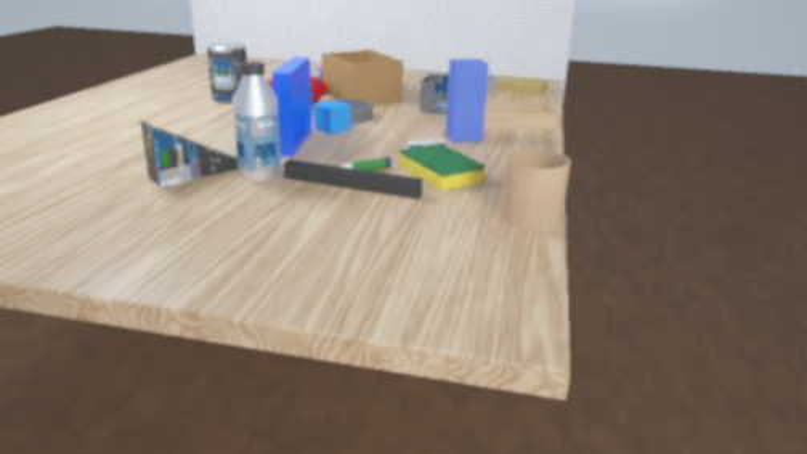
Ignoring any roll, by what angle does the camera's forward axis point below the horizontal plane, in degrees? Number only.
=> 26
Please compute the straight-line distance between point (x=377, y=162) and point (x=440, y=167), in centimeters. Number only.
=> 10
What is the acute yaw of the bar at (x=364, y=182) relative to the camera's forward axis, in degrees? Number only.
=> 72
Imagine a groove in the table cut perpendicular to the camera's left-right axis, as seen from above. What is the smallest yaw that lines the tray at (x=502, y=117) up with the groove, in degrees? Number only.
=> 82
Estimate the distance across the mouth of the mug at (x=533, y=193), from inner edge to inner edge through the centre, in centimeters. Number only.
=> 7
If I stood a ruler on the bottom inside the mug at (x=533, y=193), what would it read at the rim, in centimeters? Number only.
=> 7
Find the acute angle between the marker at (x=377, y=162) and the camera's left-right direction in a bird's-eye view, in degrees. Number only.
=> 27
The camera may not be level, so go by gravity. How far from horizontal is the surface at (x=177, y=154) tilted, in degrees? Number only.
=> 90
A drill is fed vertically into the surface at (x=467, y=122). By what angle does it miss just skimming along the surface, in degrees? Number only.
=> 0
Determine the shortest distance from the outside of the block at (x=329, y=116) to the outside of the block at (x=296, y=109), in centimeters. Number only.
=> 1
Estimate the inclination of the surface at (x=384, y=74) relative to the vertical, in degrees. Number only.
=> 0
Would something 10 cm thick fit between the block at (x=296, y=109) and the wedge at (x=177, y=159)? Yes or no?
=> No
